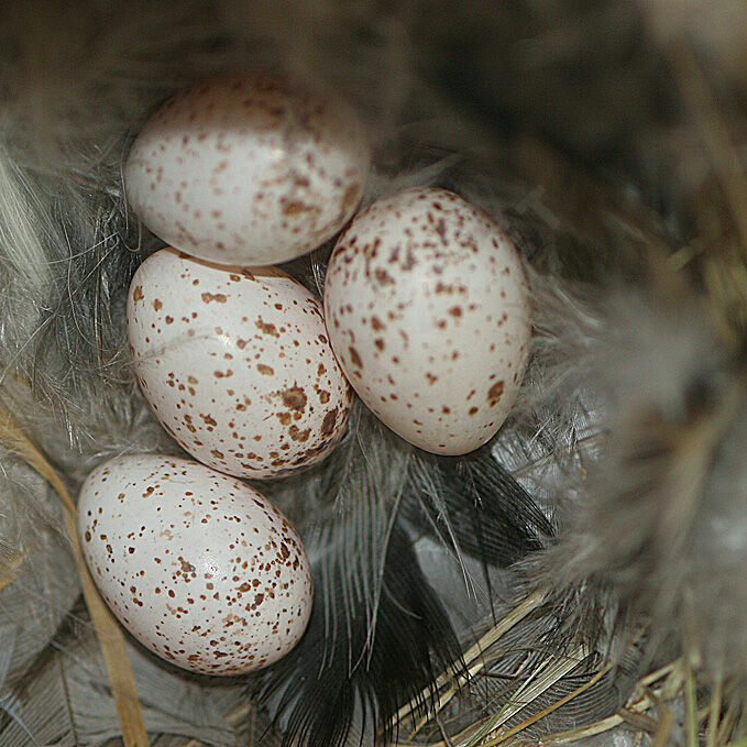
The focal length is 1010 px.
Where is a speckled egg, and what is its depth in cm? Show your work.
Position in the image: (429, 317)
Opposite edges: (403, 191), (460, 453)
Size in pixels = sqrt((460 - 403)**2 + (453 - 191)**2) = 268 px
Physical size ~ 1.9 cm
Distance from the camera = focal length * physical size / size in pixels = 1010 * 1.9 / 268 = 7.2 cm
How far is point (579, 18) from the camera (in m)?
0.061
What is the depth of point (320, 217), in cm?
7.0
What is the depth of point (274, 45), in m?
0.064
